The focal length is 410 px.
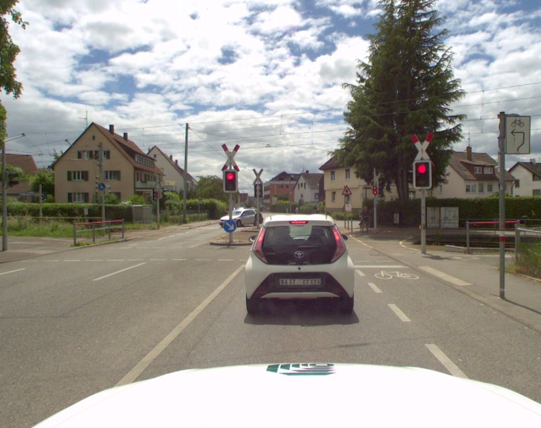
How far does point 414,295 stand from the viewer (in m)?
7.13

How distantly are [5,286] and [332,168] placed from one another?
50.2 metres

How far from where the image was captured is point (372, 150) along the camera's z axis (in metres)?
26.3

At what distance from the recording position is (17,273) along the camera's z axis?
36.1 feet

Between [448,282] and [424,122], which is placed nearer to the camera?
[448,282]

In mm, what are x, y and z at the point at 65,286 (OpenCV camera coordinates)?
(-4202, 1465, 8836)

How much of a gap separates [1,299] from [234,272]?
184 inches

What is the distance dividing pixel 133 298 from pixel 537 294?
6.95 metres

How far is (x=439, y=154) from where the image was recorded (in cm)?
2682

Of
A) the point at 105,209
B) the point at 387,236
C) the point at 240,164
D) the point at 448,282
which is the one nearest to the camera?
the point at 448,282

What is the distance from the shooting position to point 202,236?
79.1ft

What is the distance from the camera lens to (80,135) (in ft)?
183

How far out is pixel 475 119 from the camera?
1697 centimetres

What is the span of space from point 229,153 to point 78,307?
40.6ft

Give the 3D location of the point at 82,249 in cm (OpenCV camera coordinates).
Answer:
(-752, 141, 1718)

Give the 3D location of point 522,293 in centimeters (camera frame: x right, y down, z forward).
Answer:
(442, 136, 696)

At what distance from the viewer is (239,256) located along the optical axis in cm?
1374

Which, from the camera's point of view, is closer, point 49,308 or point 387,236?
point 49,308

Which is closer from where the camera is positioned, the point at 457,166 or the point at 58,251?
the point at 58,251

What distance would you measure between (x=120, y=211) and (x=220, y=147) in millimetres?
20216

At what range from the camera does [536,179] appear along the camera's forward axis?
65.3 metres

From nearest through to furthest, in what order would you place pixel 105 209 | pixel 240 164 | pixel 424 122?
1. pixel 240 164
2. pixel 424 122
3. pixel 105 209

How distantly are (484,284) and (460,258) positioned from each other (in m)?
4.74
